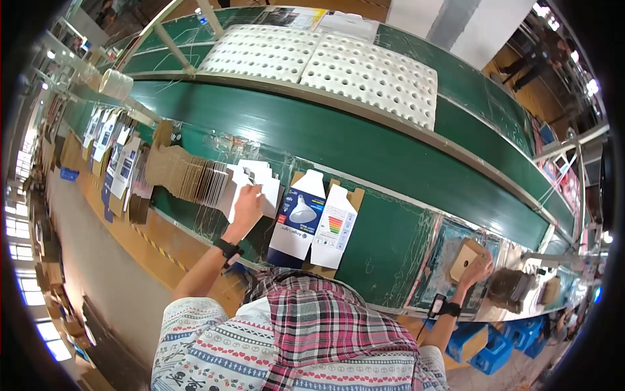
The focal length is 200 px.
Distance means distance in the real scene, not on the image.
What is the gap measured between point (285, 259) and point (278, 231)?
0.299 ft

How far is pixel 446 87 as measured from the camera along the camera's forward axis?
2.335 feet

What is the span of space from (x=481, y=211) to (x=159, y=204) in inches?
54.06

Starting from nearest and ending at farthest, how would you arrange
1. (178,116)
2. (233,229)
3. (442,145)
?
(233,229), (442,145), (178,116)

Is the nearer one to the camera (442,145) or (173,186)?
(173,186)

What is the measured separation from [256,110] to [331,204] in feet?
1.476

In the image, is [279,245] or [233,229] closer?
[233,229]

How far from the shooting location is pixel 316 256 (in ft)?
1.927

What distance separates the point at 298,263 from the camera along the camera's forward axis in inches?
23.36

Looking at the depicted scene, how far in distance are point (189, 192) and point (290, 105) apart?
1.514 feet

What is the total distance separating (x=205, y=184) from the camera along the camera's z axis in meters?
0.553

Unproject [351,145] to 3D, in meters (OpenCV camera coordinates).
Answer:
(0.144, -0.141, 0.661)

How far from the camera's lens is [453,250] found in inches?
23.50

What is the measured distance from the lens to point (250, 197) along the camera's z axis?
19.45 inches

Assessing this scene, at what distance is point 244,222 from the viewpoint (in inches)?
17.79

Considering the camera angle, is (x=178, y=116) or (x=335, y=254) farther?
(x=178, y=116)

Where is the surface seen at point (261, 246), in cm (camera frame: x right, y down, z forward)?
(-16.3, 20.1, 65.0)

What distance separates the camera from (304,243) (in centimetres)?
59.2

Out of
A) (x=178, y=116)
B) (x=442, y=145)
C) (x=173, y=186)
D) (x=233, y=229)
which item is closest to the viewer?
(x=233, y=229)

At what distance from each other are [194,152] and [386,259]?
2.740 ft

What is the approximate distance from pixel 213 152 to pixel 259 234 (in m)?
0.357

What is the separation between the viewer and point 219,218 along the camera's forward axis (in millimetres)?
665

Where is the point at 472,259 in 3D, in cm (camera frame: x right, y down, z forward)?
(59.0, 25.9, 51.3)
